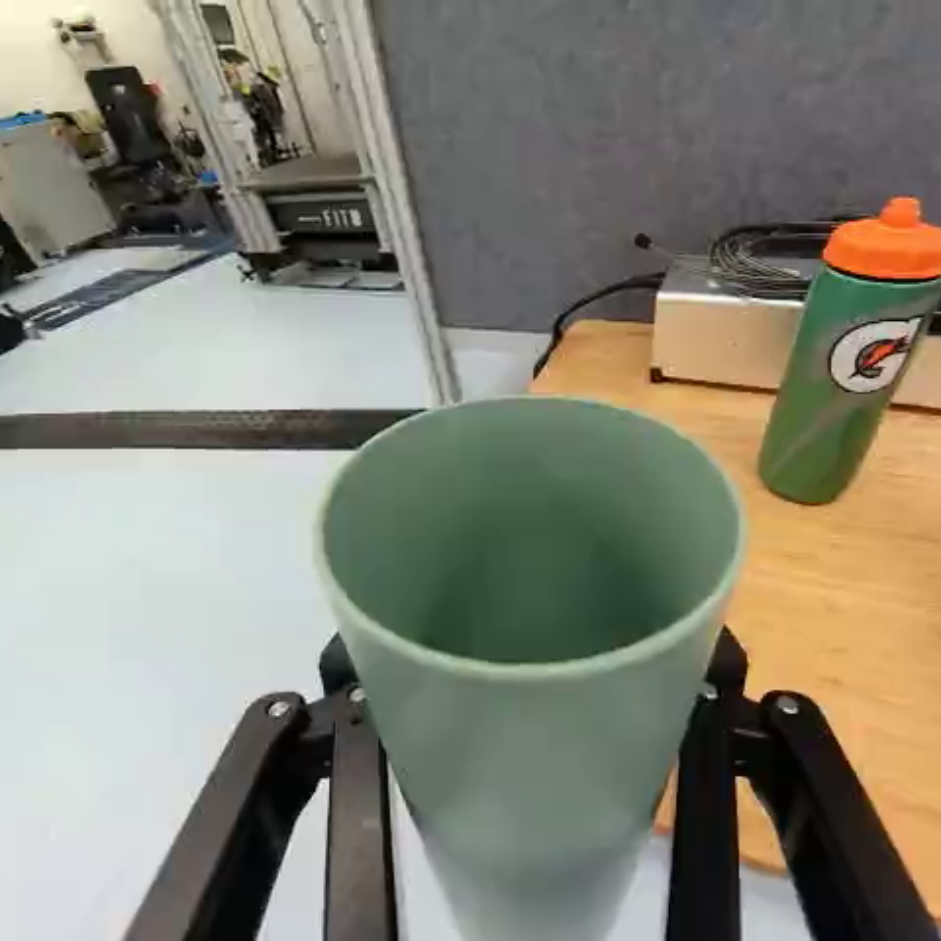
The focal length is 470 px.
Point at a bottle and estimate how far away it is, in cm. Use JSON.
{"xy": [875, 293], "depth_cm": 27.4}
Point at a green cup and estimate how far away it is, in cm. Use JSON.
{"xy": [530, 557], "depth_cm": 13.0}
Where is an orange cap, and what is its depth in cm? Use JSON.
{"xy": [896, 246], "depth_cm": 26.4}
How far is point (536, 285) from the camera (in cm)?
74.0
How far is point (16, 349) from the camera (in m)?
2.693
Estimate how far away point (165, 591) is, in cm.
124.6
